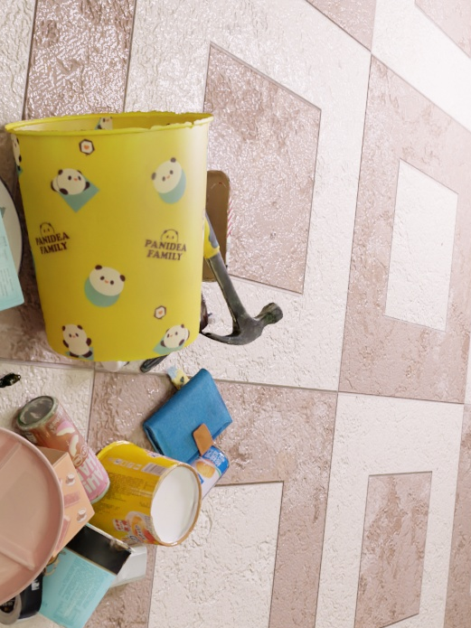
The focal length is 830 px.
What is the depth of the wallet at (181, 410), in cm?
120.6
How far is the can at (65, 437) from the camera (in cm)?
101.4
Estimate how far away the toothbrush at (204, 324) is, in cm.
121.0
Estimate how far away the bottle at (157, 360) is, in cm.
114.2
